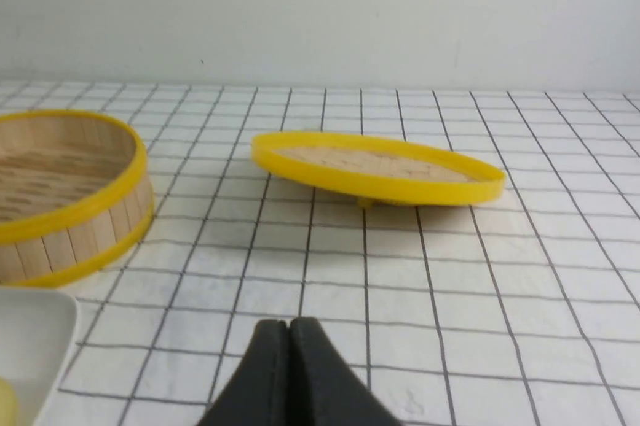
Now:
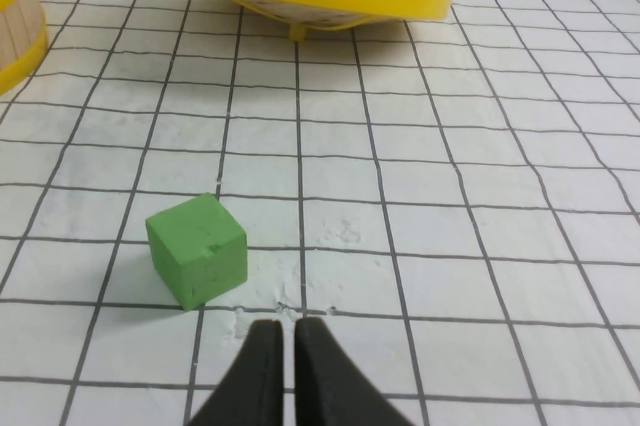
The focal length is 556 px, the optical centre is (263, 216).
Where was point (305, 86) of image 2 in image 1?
[372, 252]
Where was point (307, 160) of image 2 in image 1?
[374, 327]
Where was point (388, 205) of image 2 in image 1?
[450, 376]
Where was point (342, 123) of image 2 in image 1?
[407, 289]
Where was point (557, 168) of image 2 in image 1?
[612, 341]
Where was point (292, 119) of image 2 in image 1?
[361, 285]
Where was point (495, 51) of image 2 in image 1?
[550, 217]
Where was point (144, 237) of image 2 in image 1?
hidden
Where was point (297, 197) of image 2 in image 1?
[366, 365]
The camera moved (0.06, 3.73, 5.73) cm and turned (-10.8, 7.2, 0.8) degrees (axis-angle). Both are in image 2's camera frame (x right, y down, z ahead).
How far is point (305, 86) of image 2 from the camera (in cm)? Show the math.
Match in image 1: (372, 252)
Lens distortion: small
With the camera's turn undone = (372, 252) rotated by (10.8, -7.2, -0.8) degrees = (301, 146)
Disparity in y = 146 - 86 = 60 px
Pixels from centre = 146 - 216 = -70 px
Depth = (focal length * move down - pixels from centre * move ahead) / disparity = (556 * 3.73 - (-70) * 5.73) / 60 = (2073.88 - (-401.1)) / 60 = 2474.98 / 60 = 41.2 cm
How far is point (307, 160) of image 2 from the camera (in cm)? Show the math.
Match in image 1: (374, 327)
Lens distortion: small
With the camera's turn undone = (374, 327) rotated by (10.8, -7.2, -0.8) degrees = (302, 219)
Disparity in y = 219 - 160 = 59 px
Pixels from centre = 219 - 216 = 3 px
Depth = (focal length * move down - pixels from centre * move ahead) / disparity = (556 * 3.73 - 3 * 5.73) / 59 = (2073.88 - 17.19) / 59 = 2056.69 / 59 = 34.9 cm
